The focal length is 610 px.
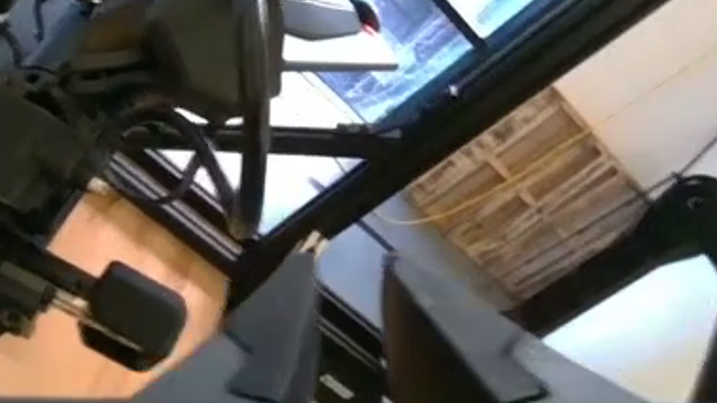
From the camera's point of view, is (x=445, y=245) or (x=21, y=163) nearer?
(x=21, y=163)

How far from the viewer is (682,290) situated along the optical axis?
133.04 inches

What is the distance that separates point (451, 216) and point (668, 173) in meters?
1.186

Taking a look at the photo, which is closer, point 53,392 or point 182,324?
point 182,324

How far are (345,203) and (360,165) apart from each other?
4.0 cm

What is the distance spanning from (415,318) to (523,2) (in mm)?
3729

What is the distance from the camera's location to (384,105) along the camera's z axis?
3870 millimetres

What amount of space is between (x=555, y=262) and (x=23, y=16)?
12.575ft

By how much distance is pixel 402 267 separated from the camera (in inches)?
3.95

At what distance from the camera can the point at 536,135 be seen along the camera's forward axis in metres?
3.640

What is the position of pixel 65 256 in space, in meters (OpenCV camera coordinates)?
(-0.243, 0.046, 0.486)

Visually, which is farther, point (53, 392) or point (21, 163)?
point (53, 392)

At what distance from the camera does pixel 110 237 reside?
53.8 cm

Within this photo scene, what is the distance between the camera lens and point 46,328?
1.434 ft

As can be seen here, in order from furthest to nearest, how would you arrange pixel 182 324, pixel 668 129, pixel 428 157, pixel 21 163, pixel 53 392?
1. pixel 668 129
2. pixel 428 157
3. pixel 53 392
4. pixel 182 324
5. pixel 21 163

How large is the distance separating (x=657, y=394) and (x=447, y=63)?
2.061m

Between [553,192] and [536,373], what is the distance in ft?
12.616

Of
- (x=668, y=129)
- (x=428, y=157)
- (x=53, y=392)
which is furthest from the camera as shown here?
(x=668, y=129)

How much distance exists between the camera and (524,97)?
0.521m

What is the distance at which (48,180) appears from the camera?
20.4 centimetres

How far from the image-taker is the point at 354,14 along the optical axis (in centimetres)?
142.0

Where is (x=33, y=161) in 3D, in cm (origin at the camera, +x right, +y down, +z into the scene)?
(-11.2, -1.3, 19.8)

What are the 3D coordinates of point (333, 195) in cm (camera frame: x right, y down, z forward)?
(-2.5, -0.6, 58.8)
